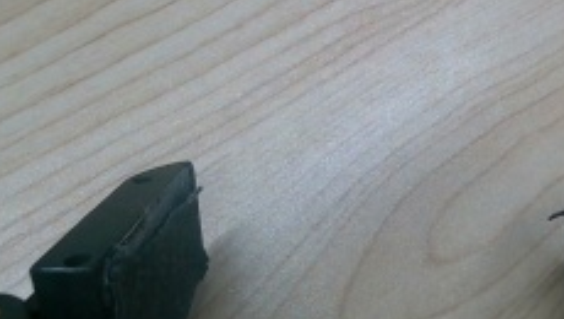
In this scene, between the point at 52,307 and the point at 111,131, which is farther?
the point at 111,131

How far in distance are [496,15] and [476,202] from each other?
0.054 meters

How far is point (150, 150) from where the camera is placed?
0.396 ft

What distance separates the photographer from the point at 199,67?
5.19 inches

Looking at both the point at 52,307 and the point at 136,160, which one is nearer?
the point at 52,307

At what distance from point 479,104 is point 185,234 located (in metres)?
0.073

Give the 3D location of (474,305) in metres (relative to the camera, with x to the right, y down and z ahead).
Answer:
(0.037, 0.028, 0.096)

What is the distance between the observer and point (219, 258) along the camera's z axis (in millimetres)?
107

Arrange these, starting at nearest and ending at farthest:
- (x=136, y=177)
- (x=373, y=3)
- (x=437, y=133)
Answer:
(x=136, y=177) < (x=437, y=133) < (x=373, y=3)

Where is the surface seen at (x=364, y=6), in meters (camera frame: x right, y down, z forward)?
(0.021, -0.039, 0.138)

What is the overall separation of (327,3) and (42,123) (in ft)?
0.240

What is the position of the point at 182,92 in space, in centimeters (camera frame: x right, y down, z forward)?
(-2.2, -1.5, 12.9)

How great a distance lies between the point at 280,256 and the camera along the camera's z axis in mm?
105

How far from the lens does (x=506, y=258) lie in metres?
0.100

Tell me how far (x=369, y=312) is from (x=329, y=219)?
2.1 centimetres

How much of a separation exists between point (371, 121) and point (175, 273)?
0.058m

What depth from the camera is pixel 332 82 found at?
0.126 meters

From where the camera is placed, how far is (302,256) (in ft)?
0.344

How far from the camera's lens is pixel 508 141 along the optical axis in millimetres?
114

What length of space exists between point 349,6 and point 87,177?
0.246 ft

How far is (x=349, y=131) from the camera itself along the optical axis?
119 mm

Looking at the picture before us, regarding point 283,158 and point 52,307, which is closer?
point 52,307

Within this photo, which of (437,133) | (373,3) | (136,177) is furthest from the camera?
(373,3)
